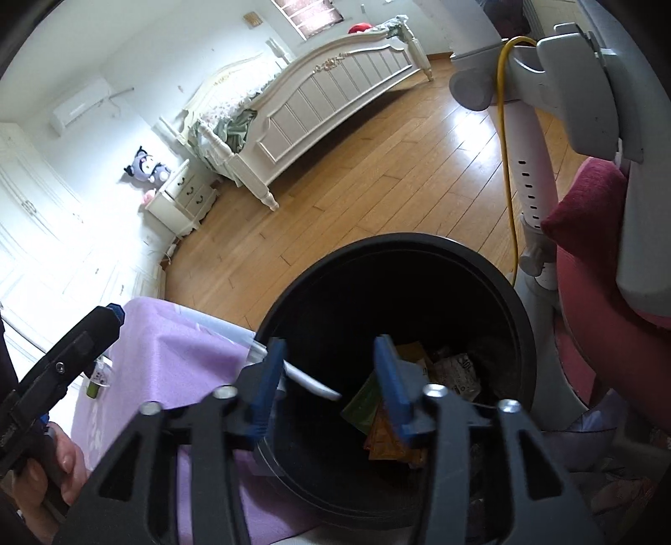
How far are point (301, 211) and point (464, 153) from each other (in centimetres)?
88.5

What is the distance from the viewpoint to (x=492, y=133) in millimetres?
904

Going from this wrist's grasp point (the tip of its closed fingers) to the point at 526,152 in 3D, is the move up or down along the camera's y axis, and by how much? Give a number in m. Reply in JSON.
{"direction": "up", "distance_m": 0.196}

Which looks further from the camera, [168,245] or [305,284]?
[168,245]

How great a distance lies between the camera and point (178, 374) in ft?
0.667

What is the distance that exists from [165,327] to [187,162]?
2.859 metres

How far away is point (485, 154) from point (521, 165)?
83.2cm

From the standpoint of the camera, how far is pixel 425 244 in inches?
9.16

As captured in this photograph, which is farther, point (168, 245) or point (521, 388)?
point (168, 245)

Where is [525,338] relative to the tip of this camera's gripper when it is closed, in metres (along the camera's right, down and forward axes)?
(0.138, 0.005, 0.012)

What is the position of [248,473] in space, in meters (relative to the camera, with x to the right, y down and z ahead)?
(-0.075, 0.179, 0.182)

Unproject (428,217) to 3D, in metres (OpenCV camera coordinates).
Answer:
(0.349, -0.222, 0.846)

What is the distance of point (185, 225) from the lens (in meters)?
2.431

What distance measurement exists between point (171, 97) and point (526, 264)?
3809 mm

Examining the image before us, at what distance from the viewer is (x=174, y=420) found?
0.202 ft

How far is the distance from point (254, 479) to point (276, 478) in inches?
0.98

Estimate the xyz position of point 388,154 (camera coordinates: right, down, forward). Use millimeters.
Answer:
(318, -676, 1235)

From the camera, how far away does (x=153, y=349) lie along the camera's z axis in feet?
0.658

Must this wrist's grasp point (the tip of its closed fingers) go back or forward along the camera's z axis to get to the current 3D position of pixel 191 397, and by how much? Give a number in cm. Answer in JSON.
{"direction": "forward", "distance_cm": 6.4}

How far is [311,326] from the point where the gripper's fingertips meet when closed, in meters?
0.192

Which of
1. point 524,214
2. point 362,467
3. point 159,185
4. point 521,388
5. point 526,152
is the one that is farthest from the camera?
point 159,185

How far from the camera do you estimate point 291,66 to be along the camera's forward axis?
1.169 meters

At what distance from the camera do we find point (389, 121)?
1.494 metres

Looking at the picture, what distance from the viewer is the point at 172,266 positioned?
2.291 metres

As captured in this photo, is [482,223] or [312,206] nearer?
[482,223]

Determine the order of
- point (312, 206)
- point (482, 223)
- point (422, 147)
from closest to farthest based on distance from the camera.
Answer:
1. point (482, 223)
2. point (422, 147)
3. point (312, 206)

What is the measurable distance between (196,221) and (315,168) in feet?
5.093
